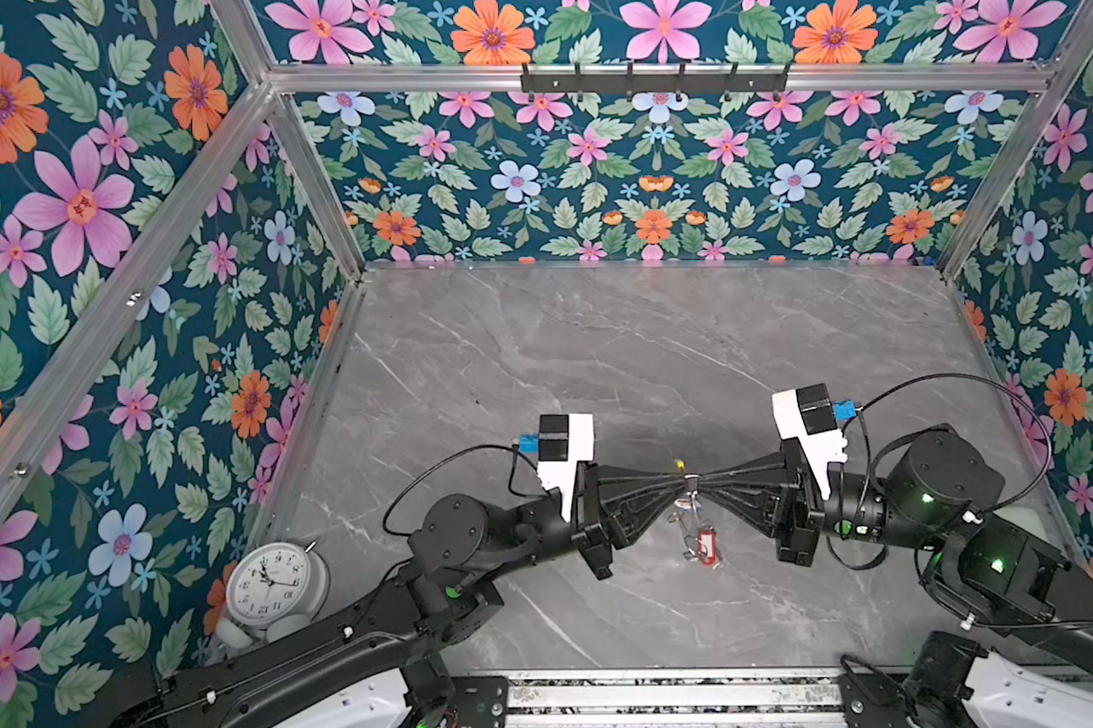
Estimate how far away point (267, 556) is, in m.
0.836
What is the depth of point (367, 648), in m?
0.507
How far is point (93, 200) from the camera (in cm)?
67.0
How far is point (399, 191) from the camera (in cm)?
113.4
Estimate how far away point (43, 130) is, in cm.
61.5
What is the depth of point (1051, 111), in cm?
97.6
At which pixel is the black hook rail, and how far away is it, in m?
(683, 82), 0.933 m
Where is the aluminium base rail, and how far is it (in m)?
(554, 709), 0.769 m
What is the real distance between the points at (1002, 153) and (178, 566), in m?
1.382
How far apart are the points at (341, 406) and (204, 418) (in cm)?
21.2
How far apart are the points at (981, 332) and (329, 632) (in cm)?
116.1
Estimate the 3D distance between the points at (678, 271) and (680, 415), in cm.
32.5
